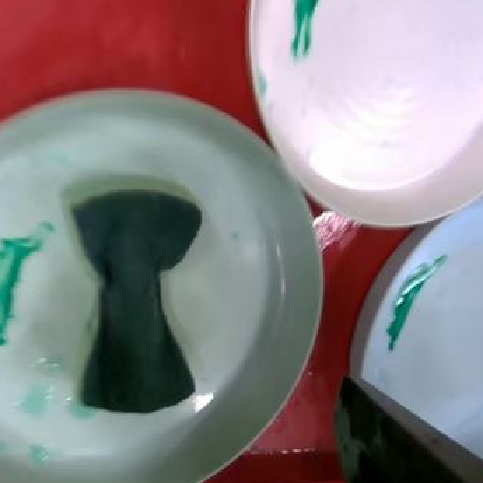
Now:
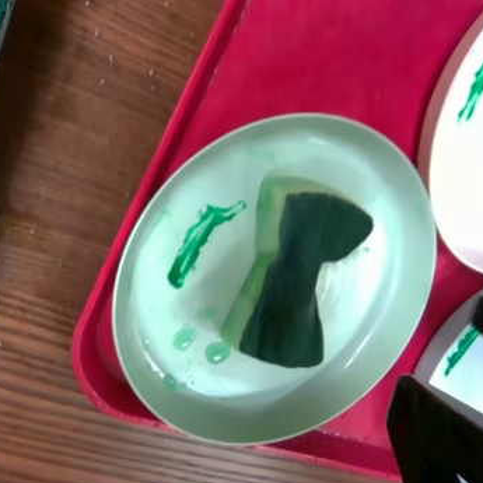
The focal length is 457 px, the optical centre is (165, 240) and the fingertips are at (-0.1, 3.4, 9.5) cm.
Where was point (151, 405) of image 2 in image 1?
out of view
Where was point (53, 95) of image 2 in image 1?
out of view
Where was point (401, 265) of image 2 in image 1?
[281, 244]
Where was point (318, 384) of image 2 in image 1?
[228, 406]
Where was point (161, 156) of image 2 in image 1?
out of view
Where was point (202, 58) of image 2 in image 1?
out of view
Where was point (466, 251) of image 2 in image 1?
[361, 207]
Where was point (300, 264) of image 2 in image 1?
[122, 283]
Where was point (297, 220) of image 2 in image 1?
[99, 232]
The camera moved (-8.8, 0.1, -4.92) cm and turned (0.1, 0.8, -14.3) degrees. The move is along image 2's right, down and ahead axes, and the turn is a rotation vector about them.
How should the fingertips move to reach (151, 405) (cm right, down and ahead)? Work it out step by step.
Same point in image 1: out of view, so can't triangulate
Depth ~ 23.4 cm
Right of the camera = (x - centre x) * depth / focal length = (151 - 165) * 23.4 / 457 = -0.7 cm
Down from the camera = (y - centre y) * depth / focal length = (405 - 240) * 23.4 / 457 = 8.4 cm
Offset = (right, down, depth) - fingertips = (-0.7, 8.4, 23.4) - (-0.1, 3.4, 9.5) = (-0.6, 5.0, 13.9) cm
Between the fingers? no
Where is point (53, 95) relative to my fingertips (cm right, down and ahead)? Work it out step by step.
Same point in image 1: out of view, so can't triangulate
Depth ~ 19.9 cm
Right of the camera = (x - centre x) * depth / focal length = (53 - 165) * 19.9 / 457 = -4.9 cm
Down from the camera = (y - centre y) * depth / focal length = (95 - 240) * 19.9 / 457 = -6.3 cm
Offset = (right, down, depth) - fingertips = (-4.9, -6.3, 19.9) - (-0.1, 3.4, 9.5) = (-4.8, -9.7, 10.4) cm
Between the fingers? no
